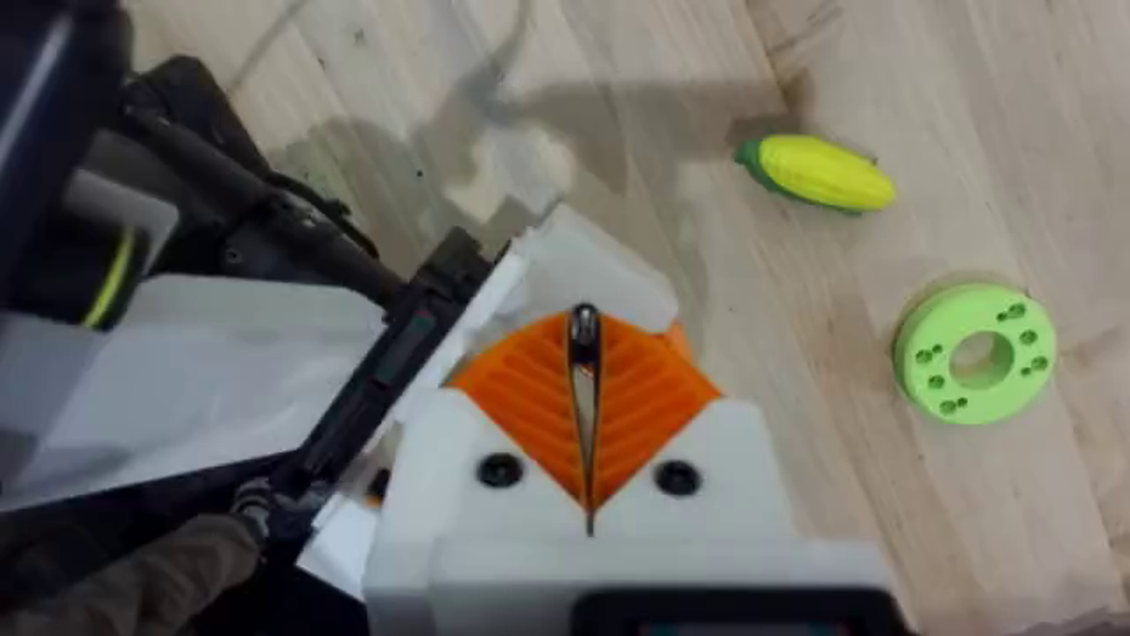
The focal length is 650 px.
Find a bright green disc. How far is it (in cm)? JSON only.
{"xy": [975, 391], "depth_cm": 39.4}
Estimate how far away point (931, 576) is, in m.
0.454
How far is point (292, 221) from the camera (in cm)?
21.8
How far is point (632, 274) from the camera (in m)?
0.211
